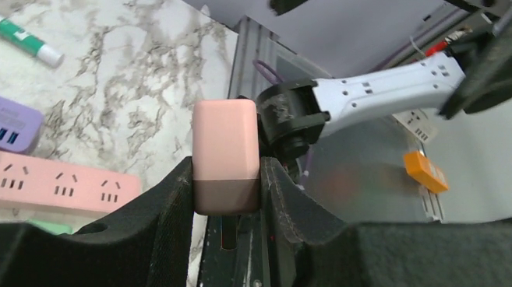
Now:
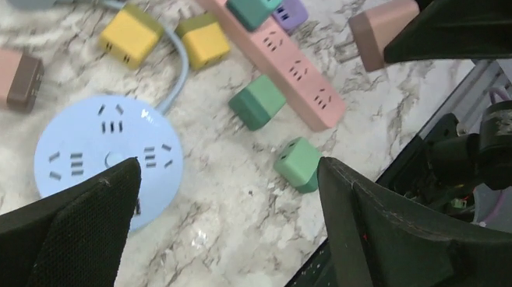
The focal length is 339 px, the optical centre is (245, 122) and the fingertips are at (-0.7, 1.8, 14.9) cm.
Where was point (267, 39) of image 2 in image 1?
[5, 180]
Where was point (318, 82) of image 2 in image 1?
[96, 176]
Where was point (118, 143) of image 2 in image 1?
out of view
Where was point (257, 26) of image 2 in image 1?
out of view
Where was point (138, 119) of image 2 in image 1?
out of view
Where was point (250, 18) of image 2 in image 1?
out of view
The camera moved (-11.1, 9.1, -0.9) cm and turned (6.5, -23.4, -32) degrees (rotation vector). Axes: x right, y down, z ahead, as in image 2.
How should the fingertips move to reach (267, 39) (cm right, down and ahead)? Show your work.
In image 1: (5, 180)
Lens distortion: small
Without the rotation = (5, 180) rotated by (-6.5, 23.4, 32) degrees = (163, 125)
Disparity in x = 163 - 267 = -104 px
Pixels from centre = 163 - 245 = -82 px
Depth = (focal length * move right - pixels from centre * move ahead) / disparity = (339 * (-11.1) - (-82) * (-0.9)) / (-104) = (-3762.9 - 73.8) / (-104) = -3836.7 / (-104) = 36.9 cm
Right of the camera = (x - centre x) * depth / focal length = (267 - 245) * 36.9 / 339 = 2.4 cm
Down from the camera = (y - centre y) * depth / focal length = (39 - 122) * 36.9 / 339 = -9.0 cm
Offset = (right, down, depth) - fingertips = (2.4, -9.0, 36.9) - (-0.7, 1.8, 14.9) = (3.1, -10.8, 22.0) cm
Would the fingertips close on that exact spot? no
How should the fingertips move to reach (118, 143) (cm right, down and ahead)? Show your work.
In image 1: out of view, so can't triangulate
Depth by eye: about 26.1 cm
Right of the camera = (x - centre x) * depth / focal length = (118 - 245) * 26.1 / 339 = -9.8 cm
Down from the camera = (y - centre y) * depth / focal length = (143 - 122) * 26.1 / 339 = 1.6 cm
Offset = (right, down, depth) - fingertips = (-9.8, 1.6, 26.1) - (-0.7, 1.8, 14.9) = (-9.1, -0.2, 11.2) cm
Would the fingertips close on that exact spot? no
